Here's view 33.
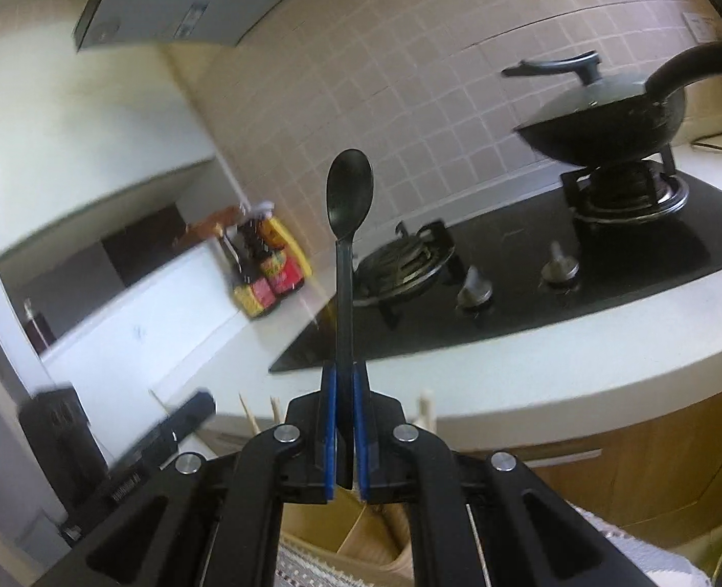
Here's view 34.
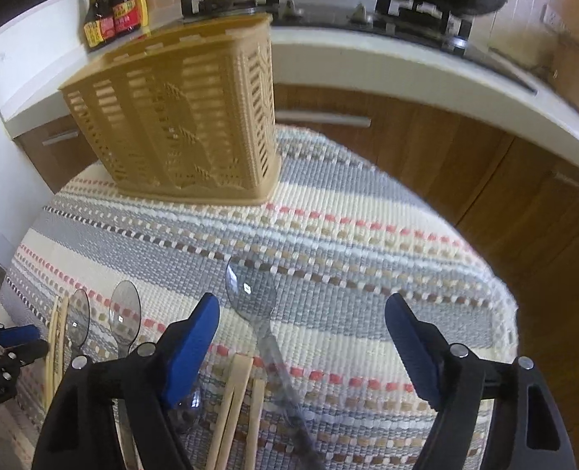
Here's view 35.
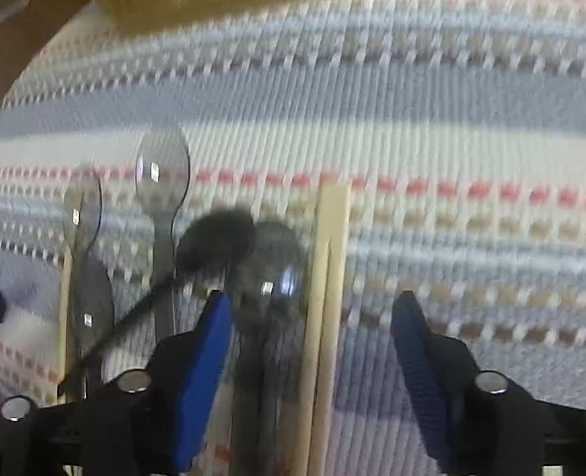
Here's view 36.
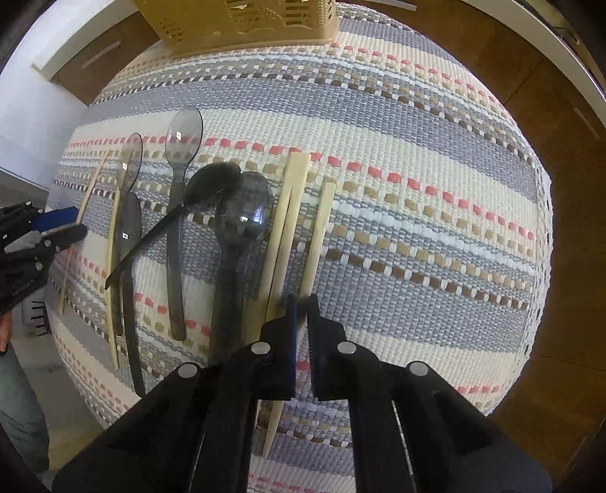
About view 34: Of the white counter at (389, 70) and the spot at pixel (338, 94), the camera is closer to the white counter at (389, 70).
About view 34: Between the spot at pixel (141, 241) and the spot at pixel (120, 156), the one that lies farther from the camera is the spot at pixel (141, 241).
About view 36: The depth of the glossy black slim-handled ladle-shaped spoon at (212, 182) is 132 millimetres.
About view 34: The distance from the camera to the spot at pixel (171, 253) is 209 millimetres.
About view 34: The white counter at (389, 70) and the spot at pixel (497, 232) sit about 418 millimetres from each other.
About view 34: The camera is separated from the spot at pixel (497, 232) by 404 millimetres.
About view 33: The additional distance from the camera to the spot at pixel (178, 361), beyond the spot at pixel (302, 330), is 109 millimetres.
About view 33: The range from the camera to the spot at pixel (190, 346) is 682 millimetres.
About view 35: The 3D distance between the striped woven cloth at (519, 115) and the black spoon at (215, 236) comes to 148 millimetres.
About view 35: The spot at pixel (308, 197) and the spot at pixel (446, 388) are 115 millimetres apart.
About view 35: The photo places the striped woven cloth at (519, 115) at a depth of 158 millimetres.
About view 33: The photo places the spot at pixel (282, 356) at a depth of 477 millimetres.
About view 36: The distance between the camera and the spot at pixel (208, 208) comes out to 144 millimetres.
